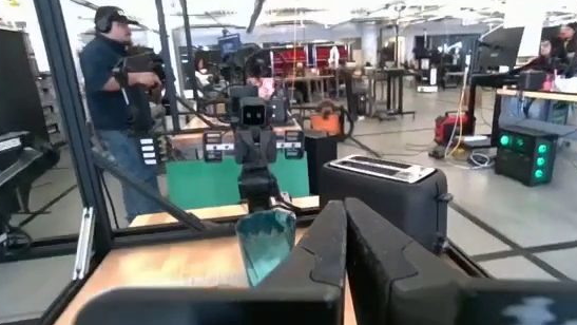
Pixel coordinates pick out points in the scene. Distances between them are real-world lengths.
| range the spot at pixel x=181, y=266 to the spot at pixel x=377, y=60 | 519 cm. |
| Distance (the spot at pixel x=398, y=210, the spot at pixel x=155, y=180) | 192 cm. |
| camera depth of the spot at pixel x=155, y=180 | 221 cm. |
